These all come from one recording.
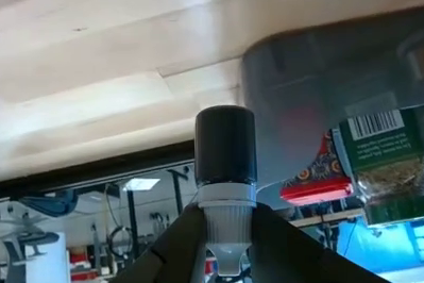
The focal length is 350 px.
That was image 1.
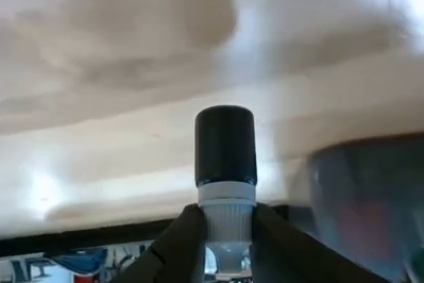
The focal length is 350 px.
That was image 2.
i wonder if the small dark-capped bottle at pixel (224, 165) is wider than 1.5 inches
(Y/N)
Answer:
N
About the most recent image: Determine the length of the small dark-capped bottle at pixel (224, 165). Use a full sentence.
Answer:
The real-world length of the small dark-capped bottle at pixel (224, 165) comes to approximately 1.9 inches.
